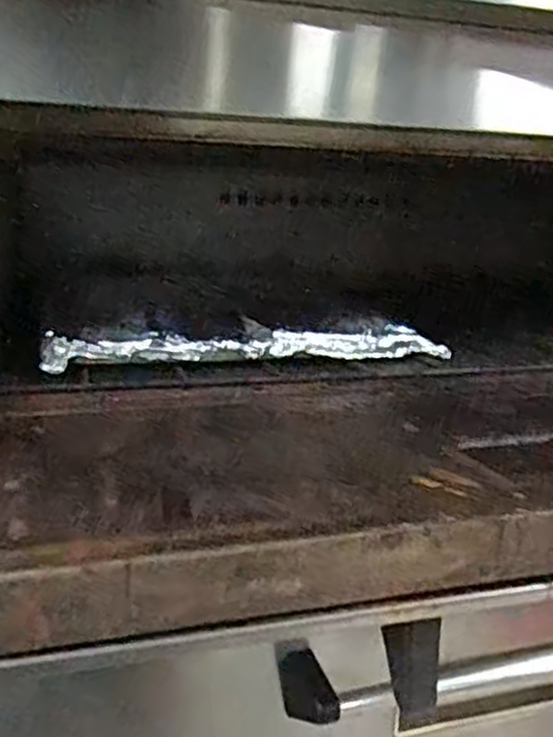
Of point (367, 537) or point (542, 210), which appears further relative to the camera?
point (542, 210)

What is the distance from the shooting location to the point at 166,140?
2.621 ft

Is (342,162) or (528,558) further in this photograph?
(342,162)

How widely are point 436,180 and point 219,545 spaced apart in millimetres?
748

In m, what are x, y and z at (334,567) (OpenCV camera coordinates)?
(0.034, 0.114, 0.428)

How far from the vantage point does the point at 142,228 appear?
833 millimetres

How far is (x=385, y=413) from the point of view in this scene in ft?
2.327

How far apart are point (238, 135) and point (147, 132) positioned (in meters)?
0.124

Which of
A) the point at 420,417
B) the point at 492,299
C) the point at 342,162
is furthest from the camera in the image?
the point at 492,299

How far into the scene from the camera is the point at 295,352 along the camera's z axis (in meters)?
0.857

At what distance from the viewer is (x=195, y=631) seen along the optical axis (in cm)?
41.6

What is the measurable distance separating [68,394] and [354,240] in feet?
1.530

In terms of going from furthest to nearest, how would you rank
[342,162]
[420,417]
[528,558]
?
[342,162] → [420,417] → [528,558]

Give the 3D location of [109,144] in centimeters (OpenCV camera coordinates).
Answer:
(-17.3, -23.3, 73.9)

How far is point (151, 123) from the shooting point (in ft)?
2.514

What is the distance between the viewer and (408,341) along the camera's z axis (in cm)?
92.0

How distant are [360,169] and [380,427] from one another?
444mm

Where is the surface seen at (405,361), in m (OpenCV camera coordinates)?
(0.160, -0.010, 0.901)

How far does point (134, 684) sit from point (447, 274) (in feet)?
2.231

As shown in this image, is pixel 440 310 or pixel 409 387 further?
pixel 440 310

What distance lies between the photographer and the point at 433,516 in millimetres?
456

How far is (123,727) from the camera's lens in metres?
0.781

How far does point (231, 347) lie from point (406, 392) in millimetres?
208
